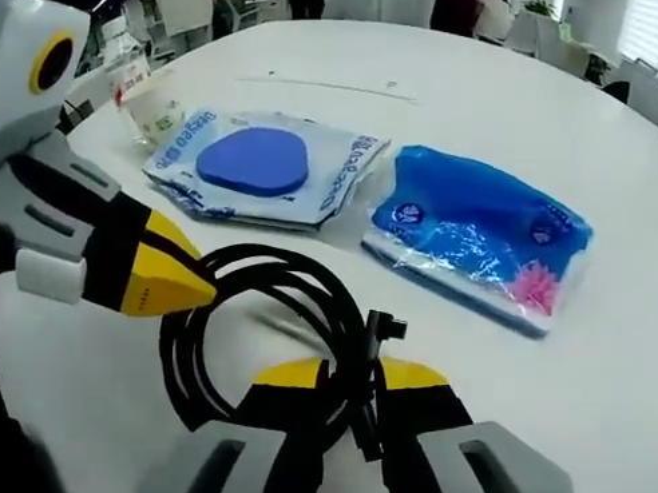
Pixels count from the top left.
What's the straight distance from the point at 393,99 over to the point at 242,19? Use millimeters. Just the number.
3144

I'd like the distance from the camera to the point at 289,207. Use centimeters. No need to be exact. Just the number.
20

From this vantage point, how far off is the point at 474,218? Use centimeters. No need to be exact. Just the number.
16

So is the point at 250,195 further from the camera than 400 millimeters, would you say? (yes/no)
no

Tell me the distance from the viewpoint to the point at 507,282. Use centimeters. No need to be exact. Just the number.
15

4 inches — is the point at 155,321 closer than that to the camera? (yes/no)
no

